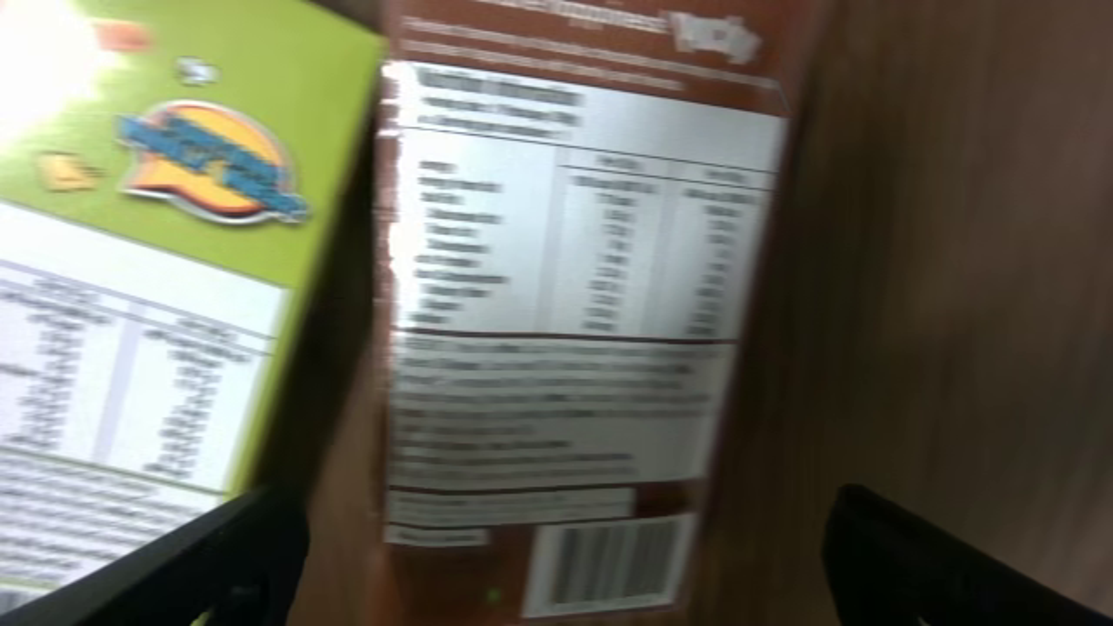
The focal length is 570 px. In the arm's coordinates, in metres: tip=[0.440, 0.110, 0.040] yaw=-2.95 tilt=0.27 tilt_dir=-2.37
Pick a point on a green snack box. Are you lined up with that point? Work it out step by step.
Green snack box: pixel (183, 105)
Where the gripper would land: (533, 450)
Gap right in the image ~ -0.054 m
Gap up in the image ~ 0.064 m
Image right, in the arm's axes = (cos(yaw), sin(yaw)) = (cos(-2.95), sin(-2.95)) = (-0.982, -0.190)
Image up, in the arm's axes = (-sin(yaw), cos(yaw)) = (0.190, -0.982)
Move = gap right * image right + gap up * image up = -0.054 * (-0.982, -0.190) + 0.064 * (0.190, -0.982) = (0.065, -0.053) m
Target = tip + move = (0.440, 0.110) + (0.065, -0.053) = (0.505, 0.057) m
Distance to move = sqrt(0.065**2 + (-0.053)**2) = 0.084 m
Lined up (within 0.02 m)? 0.084 >= 0.02, so no
